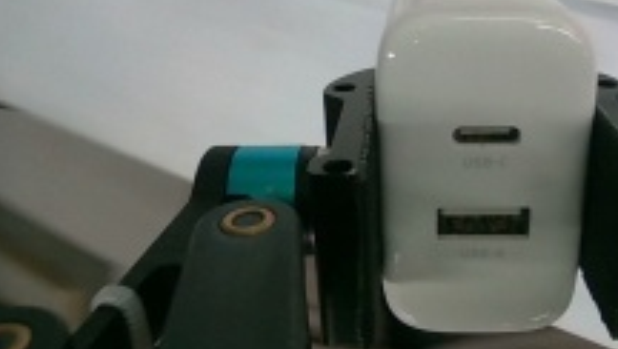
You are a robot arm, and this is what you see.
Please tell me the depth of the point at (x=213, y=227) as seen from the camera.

Maybe 0.075 m.

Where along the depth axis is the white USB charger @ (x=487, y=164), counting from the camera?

Approximately 0.093 m.

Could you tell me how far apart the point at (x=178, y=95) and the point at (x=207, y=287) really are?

approx 0.268 m

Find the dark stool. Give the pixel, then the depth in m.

I can't see the dark stool here.

